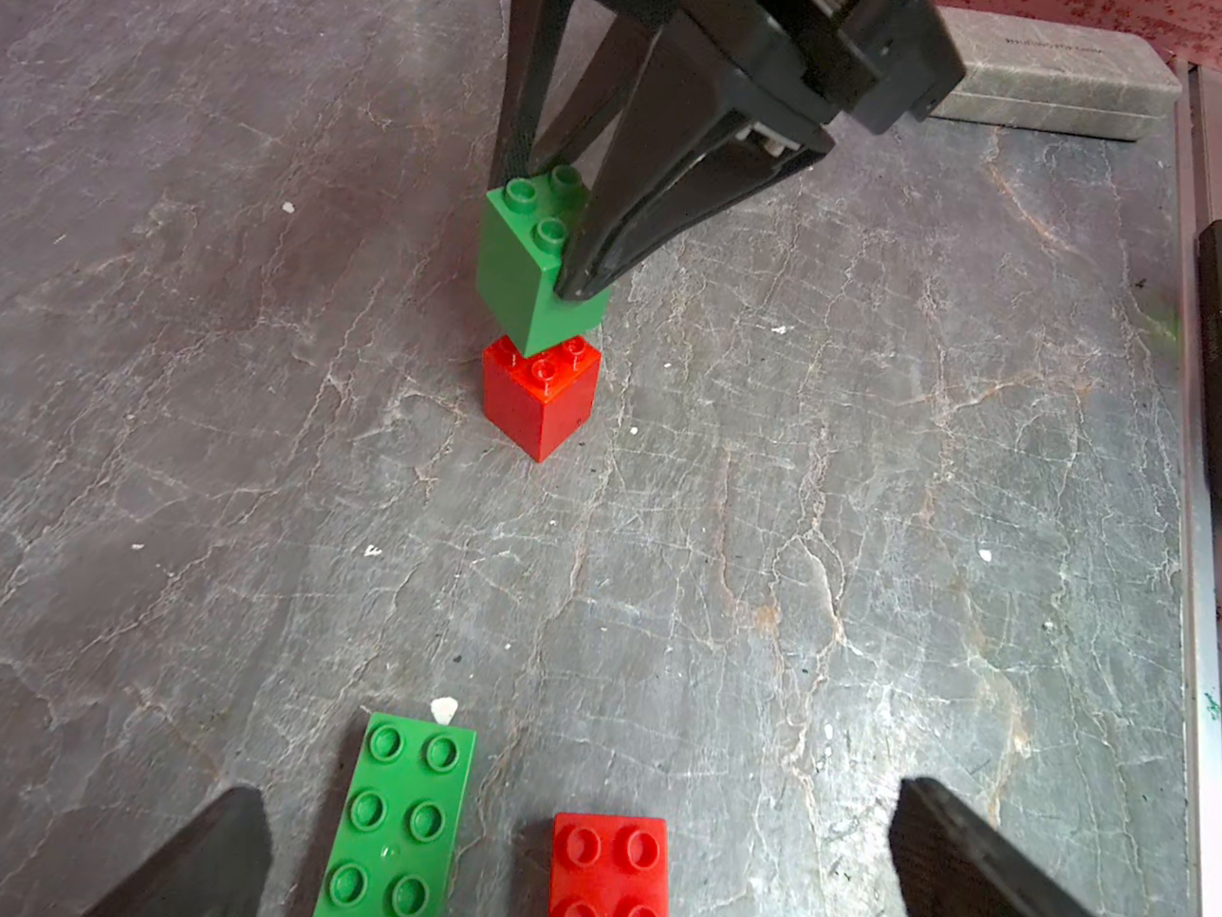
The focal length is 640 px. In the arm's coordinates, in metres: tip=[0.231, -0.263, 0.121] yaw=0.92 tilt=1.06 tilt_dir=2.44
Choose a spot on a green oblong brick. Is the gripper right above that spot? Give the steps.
Green oblong brick: at (386, 872)
Where the gripper would land: (550, 857)
Gap right in the picture ≈ -0.043 m
Gap up in the picture ≈ -0.004 m
Picture right, in the arm's axes = (cos(yaw), sin(yaw)) = (cos(0.92), sin(0.92)) = (0.606, 0.796)
Picture up, in the arm's axes = (-sin(yaw), cos(yaw)) = (-0.796, 0.606)
Move = gap right × picture right + gap up × picture up = -0.043 × (0.606, 0.796) + (-0.004) × (-0.796, 0.606) = (-0.023, -0.037) m
Target = tip + move = (0.231, -0.263) + (-0.023, -0.037) = (0.208, -0.300) m
Length of the move = √((-0.023)² + (-0.037)²) = 0.044 m
Lined up (within 0.02 m)? 0.044 ≥ 0.02, so no
